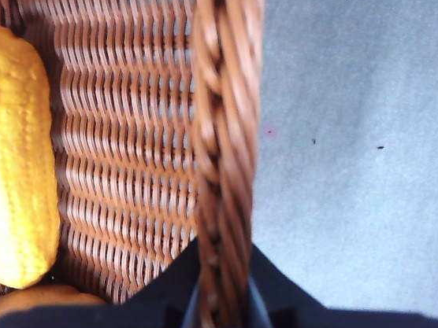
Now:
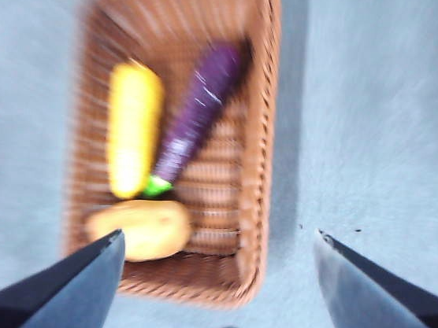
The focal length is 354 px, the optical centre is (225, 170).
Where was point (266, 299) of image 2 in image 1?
[267, 221]
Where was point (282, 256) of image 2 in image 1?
[289, 175]
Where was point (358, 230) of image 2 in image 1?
[381, 147]
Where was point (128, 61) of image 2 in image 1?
out of view
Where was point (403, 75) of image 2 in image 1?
out of view
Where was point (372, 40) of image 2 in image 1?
out of view
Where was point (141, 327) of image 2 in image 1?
hidden
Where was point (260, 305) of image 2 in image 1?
[260, 228]
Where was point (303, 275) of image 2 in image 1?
[311, 197]
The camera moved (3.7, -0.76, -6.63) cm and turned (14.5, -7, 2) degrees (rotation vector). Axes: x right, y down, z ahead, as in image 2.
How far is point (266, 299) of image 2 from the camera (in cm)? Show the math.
Same point in image 1: (267, 221)
Lens distortion: small
With the camera's turn undone = (267, 221) rotated by (-14.5, 7, -2) degrees = (320, 318)
Parallax in x = 320 - 266 = 54 px
Pixels from centre = 320 - 225 = 95 px
Depth = (focal length * move right - pixels from centre * move ahead) / parallax = (354 * 3.7 - 95 * (-6.63)) / 54 = (1309.8 - (-629.85)) / 54 = 1939.65 / 54 = 35.9 cm
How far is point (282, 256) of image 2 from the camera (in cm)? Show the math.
Same point in image 1: (289, 175)
Lens distortion: small
With the camera's turn undone = (289, 175) rotated by (-14.5, 7, -2) degrees = (340, 265)
Parallax in x = 340 - 282 = 58 px
Pixels from centre = 340 - 225 = 115 px
Depth = (focal length * move right - pixels from centre * move ahead) / parallax = (354 * 3.7 - 115 * (-6.63)) / 58 = (1309.8 - (-762.45)) / 58 = 2072.25 / 58 = 35.7 cm
